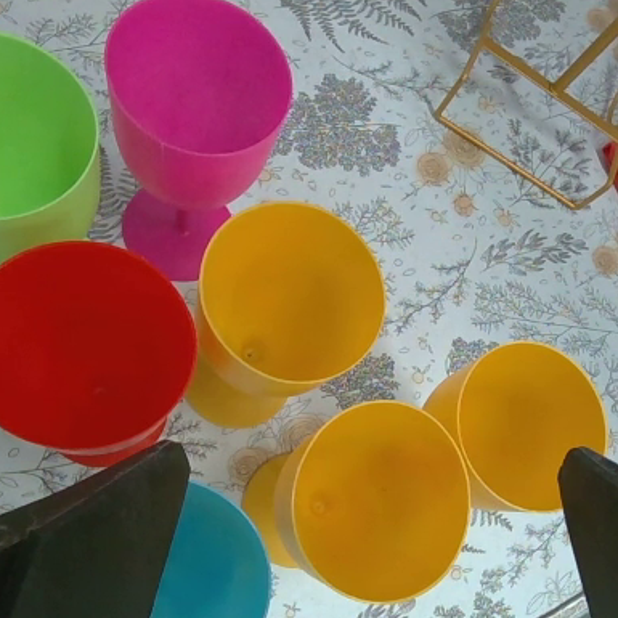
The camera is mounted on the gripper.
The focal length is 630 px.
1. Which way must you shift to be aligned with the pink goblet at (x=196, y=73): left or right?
left
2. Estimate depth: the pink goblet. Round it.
0.32 m
